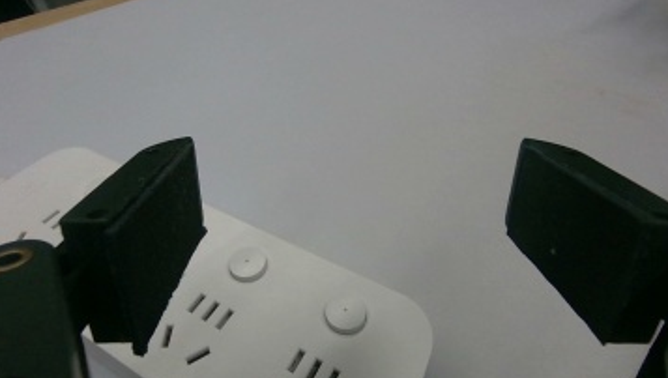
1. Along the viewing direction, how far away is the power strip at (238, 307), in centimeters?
Roughly 14.7 centimeters.
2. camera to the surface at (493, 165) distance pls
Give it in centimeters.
Roughly 24.2 centimeters.
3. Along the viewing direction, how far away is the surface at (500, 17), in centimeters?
Roughly 38.9 centimeters.
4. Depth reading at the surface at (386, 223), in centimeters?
Roughly 21.3 centimeters.
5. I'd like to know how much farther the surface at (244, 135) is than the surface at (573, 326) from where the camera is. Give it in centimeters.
Roughly 9.5 centimeters.
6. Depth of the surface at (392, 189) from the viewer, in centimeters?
Roughly 23.0 centimeters.
